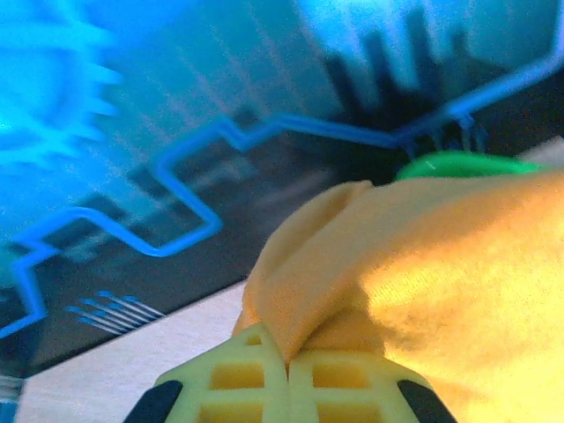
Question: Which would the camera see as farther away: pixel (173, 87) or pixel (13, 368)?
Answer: Pixel (13, 368).

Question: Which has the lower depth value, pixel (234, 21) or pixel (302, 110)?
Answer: Pixel (234, 21).

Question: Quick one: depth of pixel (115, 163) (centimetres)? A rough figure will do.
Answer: 40 centimetres.

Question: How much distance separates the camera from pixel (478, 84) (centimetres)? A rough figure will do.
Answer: 40 centimetres.

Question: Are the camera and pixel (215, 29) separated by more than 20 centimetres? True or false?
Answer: True.

